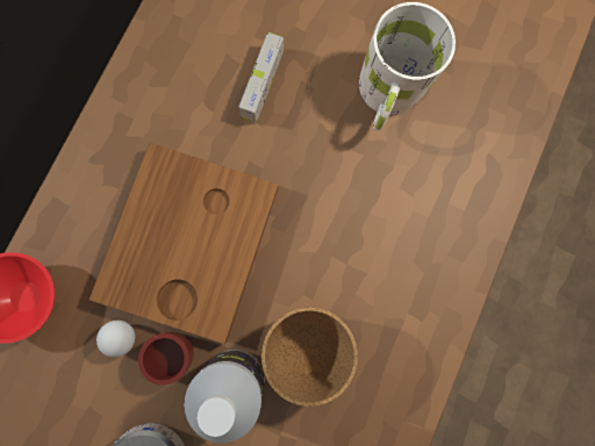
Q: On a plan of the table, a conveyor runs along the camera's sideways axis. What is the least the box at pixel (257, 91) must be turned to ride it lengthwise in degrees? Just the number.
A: 71
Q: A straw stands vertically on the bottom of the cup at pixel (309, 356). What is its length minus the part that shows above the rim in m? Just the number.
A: 0.070
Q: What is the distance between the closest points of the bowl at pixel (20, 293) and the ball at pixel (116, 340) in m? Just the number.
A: 0.054
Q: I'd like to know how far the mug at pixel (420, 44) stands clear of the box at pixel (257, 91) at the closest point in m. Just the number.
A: 0.100
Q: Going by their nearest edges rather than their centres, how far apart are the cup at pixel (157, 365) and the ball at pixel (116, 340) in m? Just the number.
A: 0.014
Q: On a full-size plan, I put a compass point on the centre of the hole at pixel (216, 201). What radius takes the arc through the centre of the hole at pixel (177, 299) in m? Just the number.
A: 0.118
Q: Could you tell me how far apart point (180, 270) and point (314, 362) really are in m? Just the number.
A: 0.185
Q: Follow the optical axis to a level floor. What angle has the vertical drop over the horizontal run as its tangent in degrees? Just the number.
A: 82
